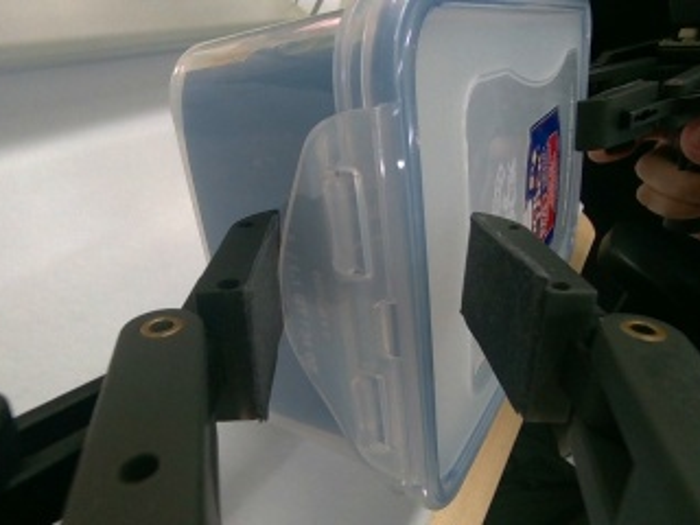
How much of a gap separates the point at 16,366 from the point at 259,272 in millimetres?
111

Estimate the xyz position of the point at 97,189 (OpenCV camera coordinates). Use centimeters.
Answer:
(-10.8, -3.1, 20.1)

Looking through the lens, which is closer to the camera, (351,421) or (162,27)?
(351,421)

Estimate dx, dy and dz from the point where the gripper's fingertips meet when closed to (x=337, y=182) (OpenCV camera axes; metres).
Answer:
(-0.011, -0.020, -0.006)

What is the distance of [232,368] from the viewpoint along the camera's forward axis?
8.2cm

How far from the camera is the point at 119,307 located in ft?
0.581

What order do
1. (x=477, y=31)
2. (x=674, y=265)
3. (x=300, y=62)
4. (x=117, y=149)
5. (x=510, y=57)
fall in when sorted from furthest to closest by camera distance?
(x=674, y=265) → (x=117, y=149) → (x=510, y=57) → (x=477, y=31) → (x=300, y=62)

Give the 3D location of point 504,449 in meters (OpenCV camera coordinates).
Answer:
(0.077, 0.094, 0.239)

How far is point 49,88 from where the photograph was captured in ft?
0.714

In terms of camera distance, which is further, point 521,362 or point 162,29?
point 162,29

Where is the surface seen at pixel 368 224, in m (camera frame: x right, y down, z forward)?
(0.004, -0.008, 0.105)

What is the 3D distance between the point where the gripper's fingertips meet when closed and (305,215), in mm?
24

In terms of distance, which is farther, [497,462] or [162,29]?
[162,29]

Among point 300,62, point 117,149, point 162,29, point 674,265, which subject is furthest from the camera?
point 674,265

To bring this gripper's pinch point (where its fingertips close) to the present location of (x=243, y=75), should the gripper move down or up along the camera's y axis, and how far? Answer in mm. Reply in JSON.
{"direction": "up", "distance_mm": 50}

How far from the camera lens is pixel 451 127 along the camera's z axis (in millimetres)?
128

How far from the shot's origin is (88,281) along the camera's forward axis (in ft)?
0.580

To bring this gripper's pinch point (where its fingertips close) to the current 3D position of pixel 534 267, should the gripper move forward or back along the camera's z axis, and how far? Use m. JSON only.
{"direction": "back", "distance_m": 0.028}

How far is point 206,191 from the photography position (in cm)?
15.4

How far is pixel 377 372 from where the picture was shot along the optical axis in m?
0.121

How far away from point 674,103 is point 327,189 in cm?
18.5

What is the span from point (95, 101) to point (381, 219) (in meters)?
0.193

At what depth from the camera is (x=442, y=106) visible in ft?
0.393

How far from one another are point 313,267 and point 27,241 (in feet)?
0.399

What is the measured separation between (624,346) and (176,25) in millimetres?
288

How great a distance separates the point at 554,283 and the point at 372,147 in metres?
0.044

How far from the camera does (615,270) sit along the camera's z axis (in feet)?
1.281
